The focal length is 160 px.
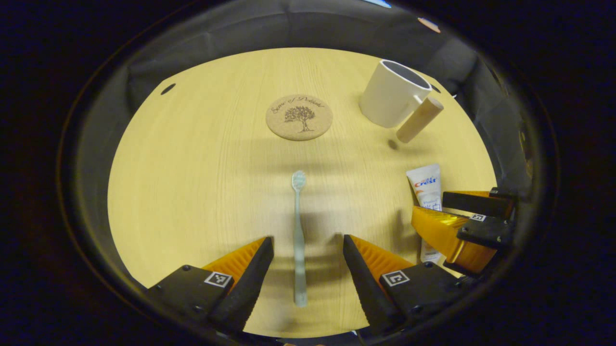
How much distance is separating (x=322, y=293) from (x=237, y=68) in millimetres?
463

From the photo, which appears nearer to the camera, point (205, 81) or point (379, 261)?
point (379, 261)

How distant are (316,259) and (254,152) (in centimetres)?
15.8

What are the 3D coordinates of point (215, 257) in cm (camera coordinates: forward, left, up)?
(13.6, 11.1, -11.0)

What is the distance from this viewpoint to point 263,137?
181 millimetres

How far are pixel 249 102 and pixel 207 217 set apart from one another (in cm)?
19.6

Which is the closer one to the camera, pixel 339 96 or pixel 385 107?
pixel 385 107

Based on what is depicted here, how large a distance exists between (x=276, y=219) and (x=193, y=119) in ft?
0.750

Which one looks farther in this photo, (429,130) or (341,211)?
(429,130)

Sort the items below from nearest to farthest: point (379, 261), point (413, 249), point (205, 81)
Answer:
point (379, 261)
point (413, 249)
point (205, 81)

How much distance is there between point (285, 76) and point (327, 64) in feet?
0.347

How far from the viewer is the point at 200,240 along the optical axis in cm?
14.0

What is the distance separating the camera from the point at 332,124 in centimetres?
19.3

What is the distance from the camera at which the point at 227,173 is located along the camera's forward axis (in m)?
0.165

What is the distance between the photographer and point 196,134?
0.180 m

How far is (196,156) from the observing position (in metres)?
0.170

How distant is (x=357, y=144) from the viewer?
0.187 m

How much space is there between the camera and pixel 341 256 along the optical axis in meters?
0.148

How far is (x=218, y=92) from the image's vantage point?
8.00 inches

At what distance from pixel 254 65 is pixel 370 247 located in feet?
1.279

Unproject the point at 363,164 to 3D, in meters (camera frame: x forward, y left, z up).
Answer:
(0.179, -0.068, 0.018)

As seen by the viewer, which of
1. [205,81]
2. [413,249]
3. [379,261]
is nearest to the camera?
[379,261]

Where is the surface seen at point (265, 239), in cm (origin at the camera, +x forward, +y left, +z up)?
(13.7, 4.2, -6.9)
